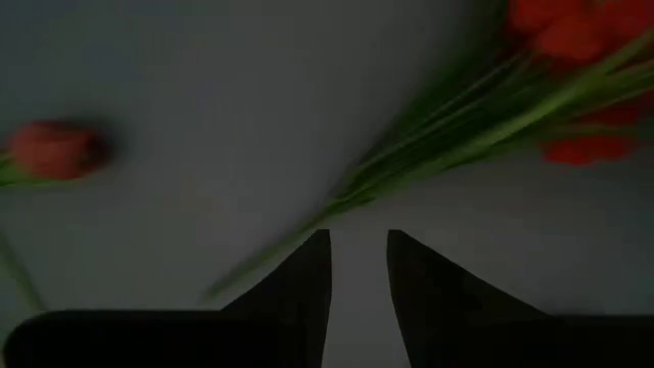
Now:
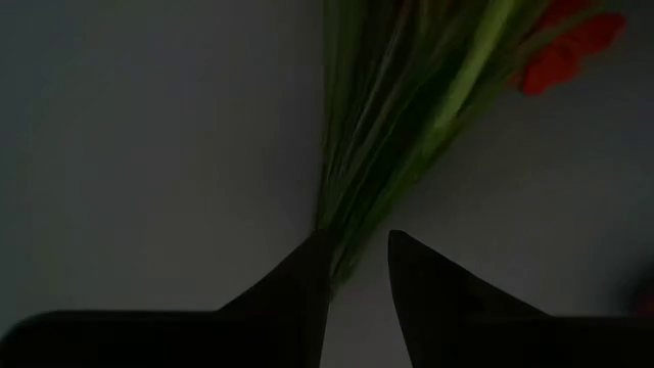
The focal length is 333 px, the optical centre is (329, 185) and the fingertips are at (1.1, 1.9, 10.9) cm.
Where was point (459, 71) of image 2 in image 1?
[514, 117]
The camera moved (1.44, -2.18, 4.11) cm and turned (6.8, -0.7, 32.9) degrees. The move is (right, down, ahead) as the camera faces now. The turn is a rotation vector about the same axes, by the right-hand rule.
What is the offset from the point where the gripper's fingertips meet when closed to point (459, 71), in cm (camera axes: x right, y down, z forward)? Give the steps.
In image 1: (514, 117)
Lens distortion: small
With the camera's turn undone = (514, 117) rotated by (-6.8, 0.7, -32.9) degrees = (459, 68)
Parallax in y = 68 - 71 = -3 px, too small to triangulate
Depth by eye ≈ 9.9 cm
Right of the camera = (x - centre x) · depth / focal length = (459 - 329) · 9.9 / 333 = 3.9 cm
Down from the camera = (y - centre y) · depth / focal length = (71 - 185) · 9.9 / 333 = -3.4 cm
From the fingertips = (right, down, depth) - fingertips = (3.9, -3.4, 9.9) - (1.1, 1.9, 10.9) = (2.8, -5.3, -1.0) cm
Would the fingertips close on that exact spot? no
